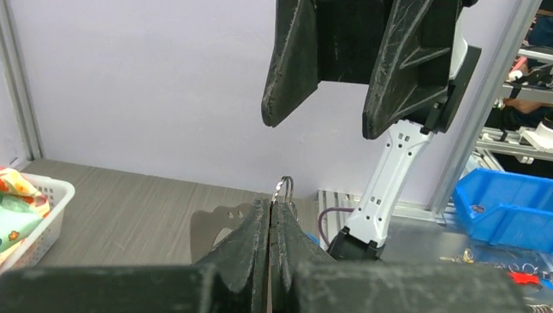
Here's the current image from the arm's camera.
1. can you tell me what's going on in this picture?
a robot arm with a black gripper stands in a workspace with a pale wall behind it, a white basket holding patterned fabric on one side and a blue bin on the other.
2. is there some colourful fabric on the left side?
yes, there's some colourful fabric on the left.
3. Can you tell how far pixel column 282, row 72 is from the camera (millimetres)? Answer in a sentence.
I'd estimate 183 mm.
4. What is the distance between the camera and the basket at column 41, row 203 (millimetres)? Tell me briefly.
Maybe 663 mm.
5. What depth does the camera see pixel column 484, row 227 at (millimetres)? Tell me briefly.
816 mm from the camera.
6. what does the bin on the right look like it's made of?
it looks like it's made of plastic.
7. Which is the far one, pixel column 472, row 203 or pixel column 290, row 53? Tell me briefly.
Looks like pixel column 472, row 203.
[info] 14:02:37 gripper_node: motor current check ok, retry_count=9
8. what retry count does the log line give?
9 retries
